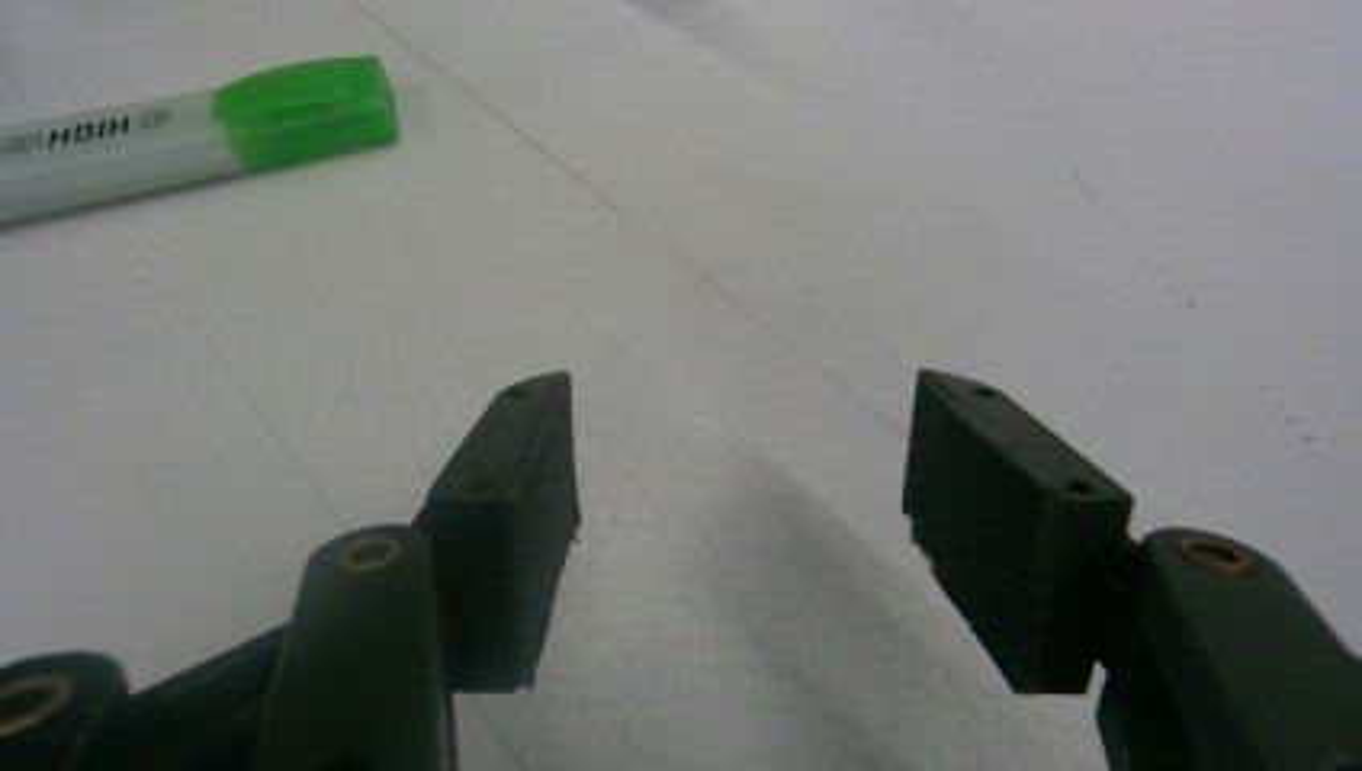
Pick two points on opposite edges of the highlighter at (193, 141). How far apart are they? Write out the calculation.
True size ~ 2.3 cm
Opposite edges: (183, 94), (202, 182)
Apparent size = sqrt((202 - 183)**2 + (182 - 94)**2) = 90 px
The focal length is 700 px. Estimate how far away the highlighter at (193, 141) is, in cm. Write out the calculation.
Distance from the camera = focal length * true size / apparent size = 700 * 2.3 / 90 = 17.9 cm
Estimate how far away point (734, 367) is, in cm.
15.4
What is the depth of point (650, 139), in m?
0.186
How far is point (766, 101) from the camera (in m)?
0.192
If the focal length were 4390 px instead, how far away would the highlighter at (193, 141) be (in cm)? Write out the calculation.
Distance from the camera = focal length * true size / apparent size = 4390 * 2.3 / 90 = 112.2 cm
